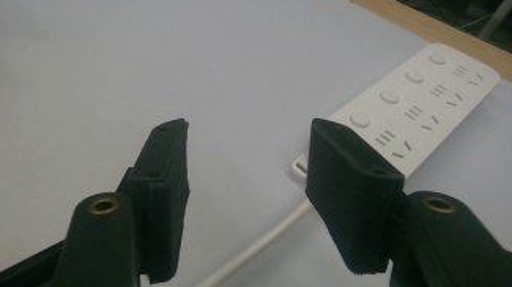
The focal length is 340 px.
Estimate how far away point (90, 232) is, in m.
0.06
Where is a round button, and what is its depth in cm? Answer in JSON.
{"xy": [359, 120], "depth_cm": 25.2}
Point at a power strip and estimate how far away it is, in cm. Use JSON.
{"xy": [404, 114], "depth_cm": 26.2}
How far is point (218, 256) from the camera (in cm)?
21.2
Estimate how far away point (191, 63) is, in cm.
33.9
